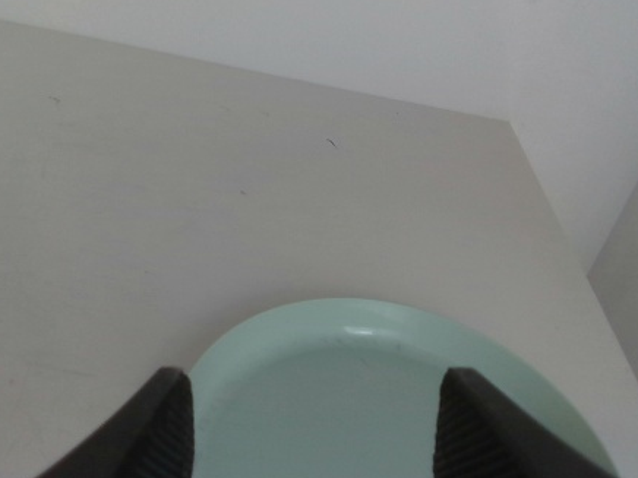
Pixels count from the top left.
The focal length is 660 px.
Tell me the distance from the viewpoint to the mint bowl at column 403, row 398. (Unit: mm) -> 315 mm.
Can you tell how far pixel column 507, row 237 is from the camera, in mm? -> 465 mm.
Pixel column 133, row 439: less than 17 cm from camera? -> Yes.
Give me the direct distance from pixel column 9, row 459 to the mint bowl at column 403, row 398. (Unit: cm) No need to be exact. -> 17 cm.
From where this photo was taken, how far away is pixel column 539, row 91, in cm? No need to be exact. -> 63 cm.
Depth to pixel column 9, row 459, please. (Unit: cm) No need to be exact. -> 25 cm.
